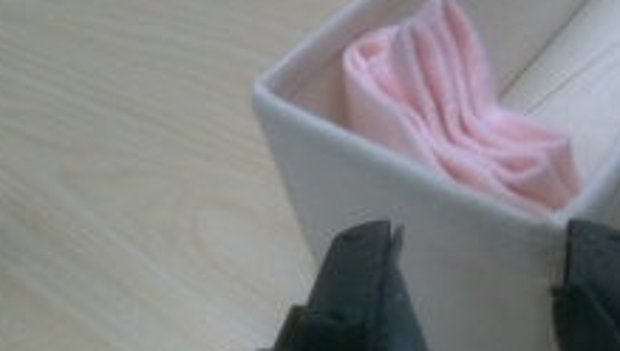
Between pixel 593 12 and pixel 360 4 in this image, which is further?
pixel 593 12

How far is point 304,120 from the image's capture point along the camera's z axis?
16.2cm

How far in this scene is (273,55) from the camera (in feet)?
1.25

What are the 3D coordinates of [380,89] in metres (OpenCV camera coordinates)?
(0.021, -0.024, 0.177)

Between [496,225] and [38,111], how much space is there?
32.5 cm

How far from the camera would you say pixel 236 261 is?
272mm

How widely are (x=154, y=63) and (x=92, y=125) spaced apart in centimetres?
5.8

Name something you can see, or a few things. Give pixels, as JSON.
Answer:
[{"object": "box wall", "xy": [304, 103]}]

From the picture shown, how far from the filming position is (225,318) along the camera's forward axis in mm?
252

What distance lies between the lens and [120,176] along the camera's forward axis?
33.1cm

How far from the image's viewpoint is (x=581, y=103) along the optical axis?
27.6cm

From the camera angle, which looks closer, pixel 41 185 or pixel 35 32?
pixel 41 185

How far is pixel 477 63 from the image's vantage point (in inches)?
6.58

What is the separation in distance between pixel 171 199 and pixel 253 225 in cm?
4.8

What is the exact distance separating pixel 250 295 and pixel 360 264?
7.00 inches

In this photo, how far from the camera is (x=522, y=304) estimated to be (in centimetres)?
14.1

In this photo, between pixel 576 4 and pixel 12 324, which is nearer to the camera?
pixel 12 324

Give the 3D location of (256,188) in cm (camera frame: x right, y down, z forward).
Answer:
(-2.4, 0.7, 30.2)
